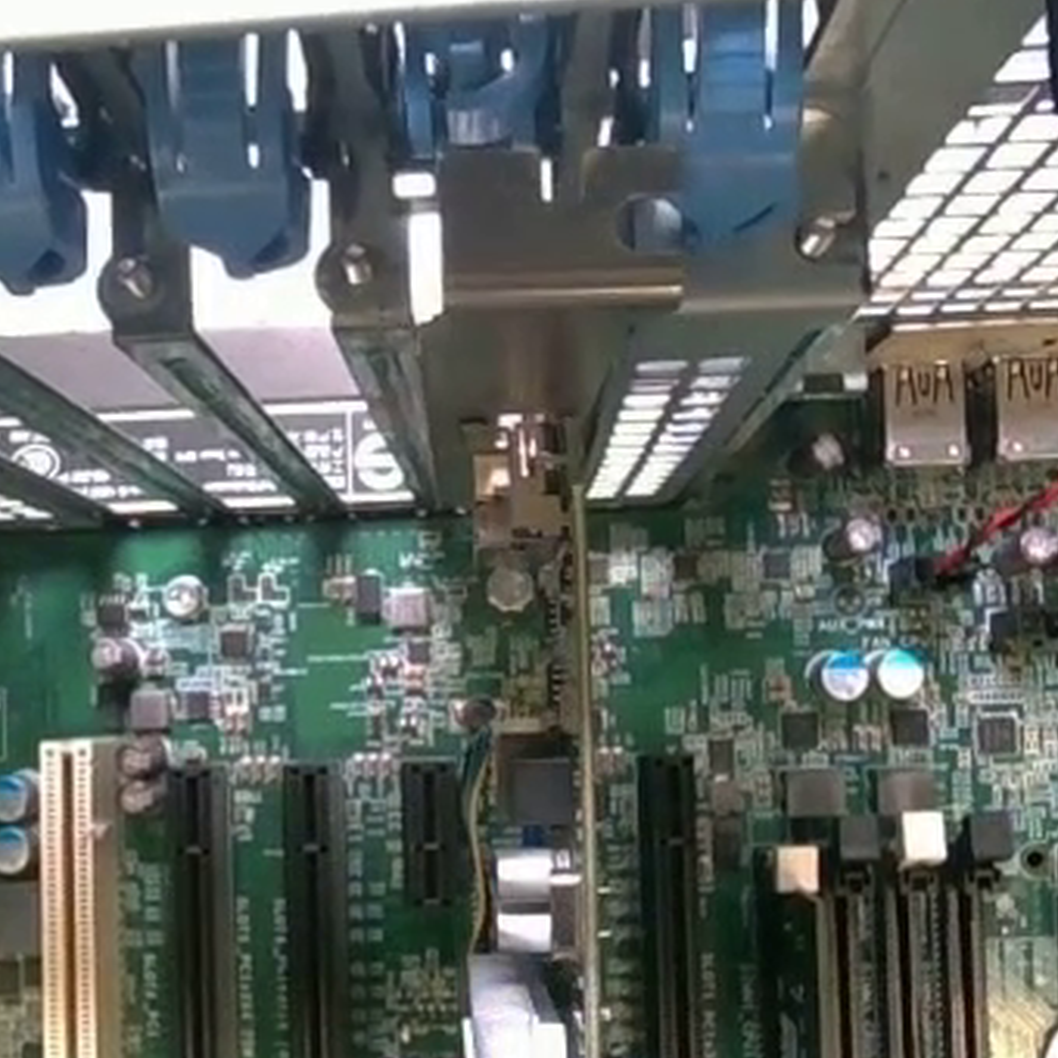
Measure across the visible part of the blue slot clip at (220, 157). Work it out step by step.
Real size ≈ 1.1 cm
Edges: (154, 168), (296, 146)
Apparent size = √((296 − 154)² + (168 − 146)²) = 144 px
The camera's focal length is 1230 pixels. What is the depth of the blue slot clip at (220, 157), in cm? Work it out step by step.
Depth = focal length × real size ÷ apparent size = 1230 × 1.1 ÷ 144 = 9.4 cm
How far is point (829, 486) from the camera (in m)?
0.21
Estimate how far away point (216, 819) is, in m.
0.22
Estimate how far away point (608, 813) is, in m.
0.21
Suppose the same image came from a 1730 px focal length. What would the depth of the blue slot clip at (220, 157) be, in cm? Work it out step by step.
Depth = focal length × real size ÷ apparent size = 1730 × 1.1 ÷ 144 = 13.2 cm
